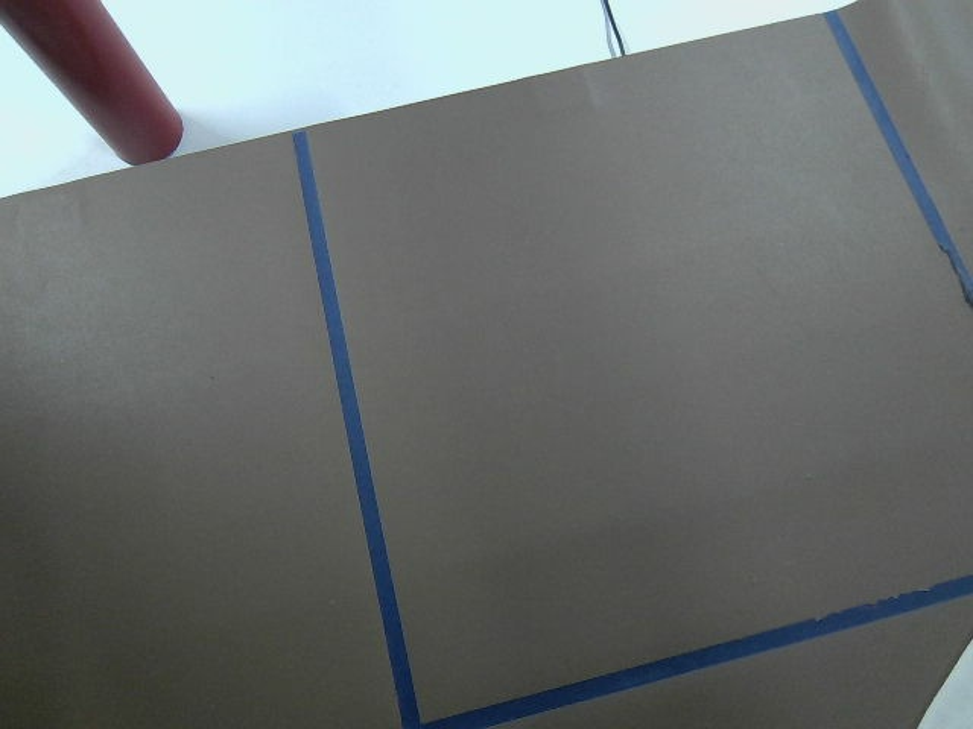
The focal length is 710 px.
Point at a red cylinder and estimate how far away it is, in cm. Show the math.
Pixel: (91, 75)
Edge pixels: (65, 95), (127, 41)
Apparent size = sqrt((127 - 65)^2 + (95 - 41)^2) = 82 px
Physical size ≈ 6.0 cm
Distance = focal length * physical size / apparent size = 710 * 6.0 / 82 = 52.0 cm
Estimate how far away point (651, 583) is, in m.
0.404
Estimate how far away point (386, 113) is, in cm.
50.6
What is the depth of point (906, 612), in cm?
39.6
